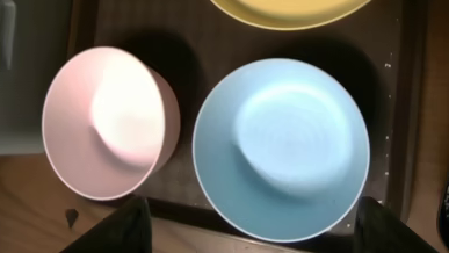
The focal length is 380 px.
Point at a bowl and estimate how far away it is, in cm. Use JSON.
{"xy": [281, 149], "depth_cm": 29.2}
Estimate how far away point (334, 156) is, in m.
0.277
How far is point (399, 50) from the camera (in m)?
0.270
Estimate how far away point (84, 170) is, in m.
0.319
